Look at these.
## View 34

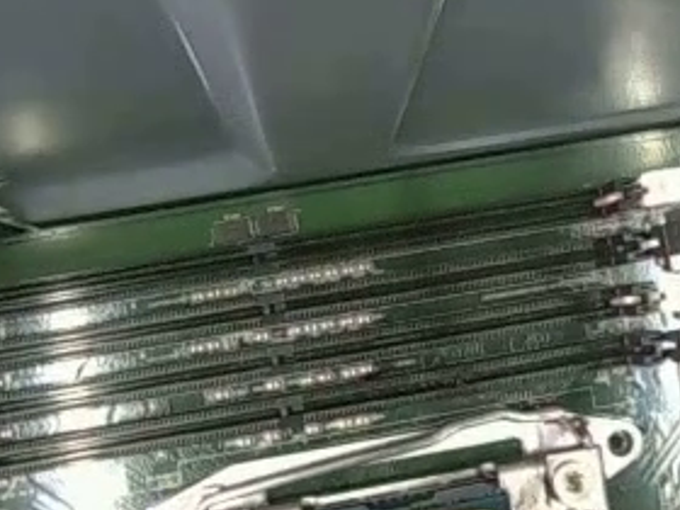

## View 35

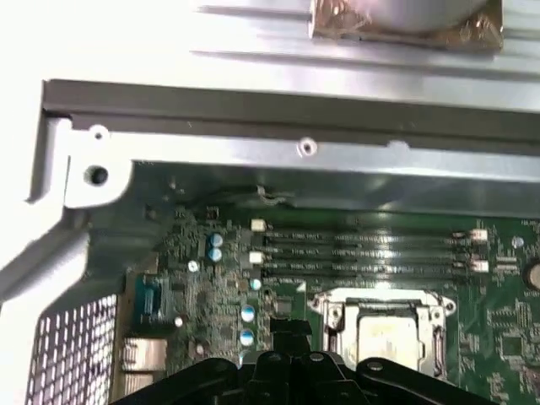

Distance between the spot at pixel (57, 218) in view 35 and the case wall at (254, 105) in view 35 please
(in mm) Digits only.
54

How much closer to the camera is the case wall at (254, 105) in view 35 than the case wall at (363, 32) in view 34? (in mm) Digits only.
28

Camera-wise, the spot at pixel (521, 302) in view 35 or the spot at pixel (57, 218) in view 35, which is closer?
spot at pixel (57, 218) in view 35

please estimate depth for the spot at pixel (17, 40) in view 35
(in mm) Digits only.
245

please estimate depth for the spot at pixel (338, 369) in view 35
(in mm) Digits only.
107

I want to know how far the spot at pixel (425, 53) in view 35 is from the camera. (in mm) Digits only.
280

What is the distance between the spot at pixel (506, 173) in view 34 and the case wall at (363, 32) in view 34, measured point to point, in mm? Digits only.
95

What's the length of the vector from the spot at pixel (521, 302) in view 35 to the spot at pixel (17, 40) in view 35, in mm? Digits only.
414

